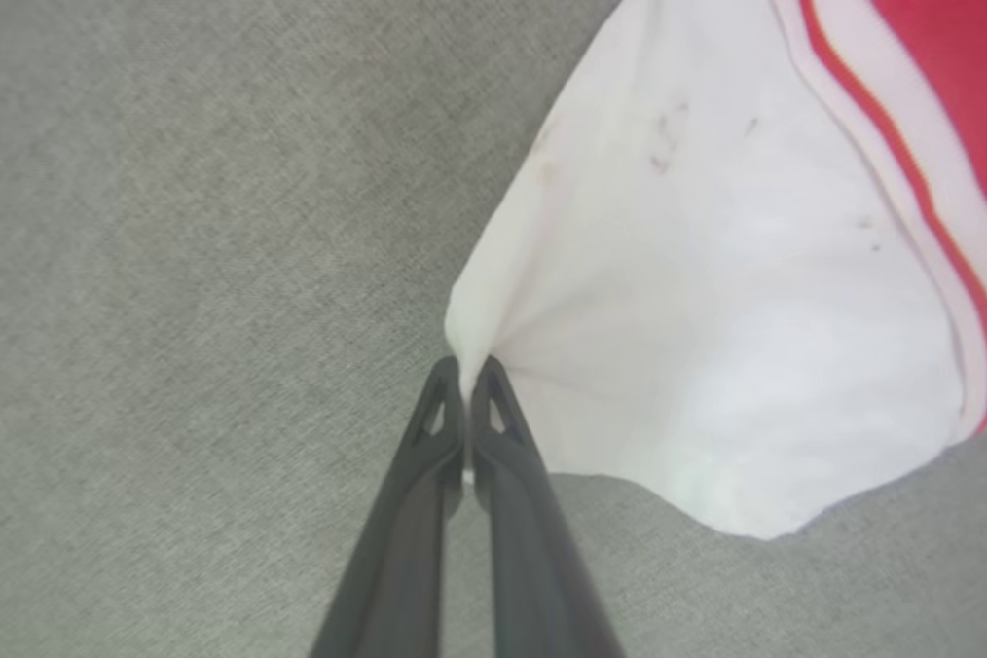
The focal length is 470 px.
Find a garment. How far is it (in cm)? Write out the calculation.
Location: (759, 334)
Endpoints: (668, 500), (923, 78)
Size in the image = sqrt((923 - 668)**2 + (500 - 78)**2) = 493 px
Physical size ~ 12.1 cm
Depth = focal length * physical size / size in the image = 470 * 12.1 / 493 = 11.5 cm
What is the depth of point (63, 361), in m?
0.136
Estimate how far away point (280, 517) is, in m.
0.143
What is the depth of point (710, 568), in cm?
14.4
